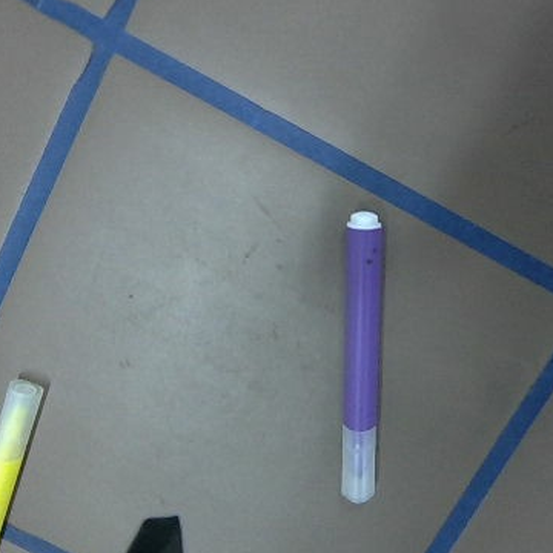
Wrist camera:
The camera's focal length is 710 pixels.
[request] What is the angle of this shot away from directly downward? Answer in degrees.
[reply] 14 deg
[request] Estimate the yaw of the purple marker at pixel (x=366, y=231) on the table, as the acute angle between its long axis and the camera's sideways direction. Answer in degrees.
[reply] 90 deg
